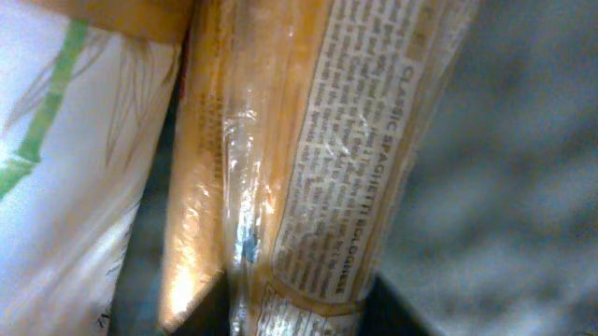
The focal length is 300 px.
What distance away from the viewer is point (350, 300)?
0.071m

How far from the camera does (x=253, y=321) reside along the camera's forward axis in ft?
0.257

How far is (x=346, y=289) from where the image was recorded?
0.075 metres

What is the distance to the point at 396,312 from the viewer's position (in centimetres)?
6.4

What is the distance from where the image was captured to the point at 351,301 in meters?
0.071

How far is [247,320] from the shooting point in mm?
80

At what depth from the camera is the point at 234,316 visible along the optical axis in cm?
7.6
